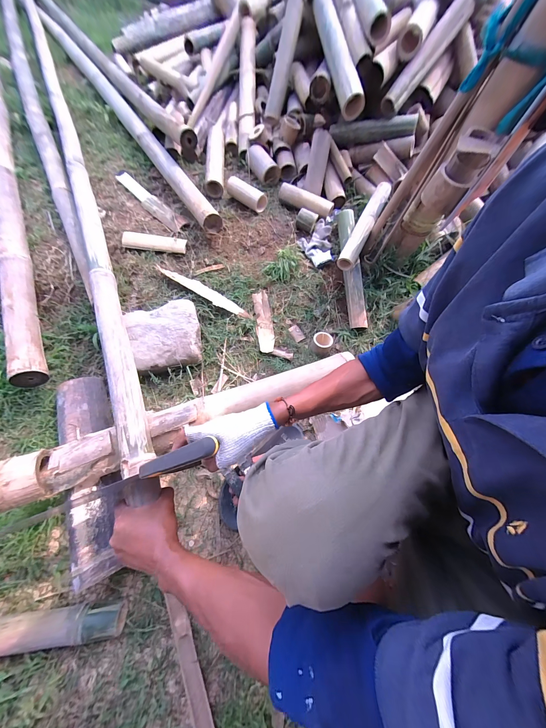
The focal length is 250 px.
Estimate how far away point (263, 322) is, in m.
0.785
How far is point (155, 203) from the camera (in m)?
0.877
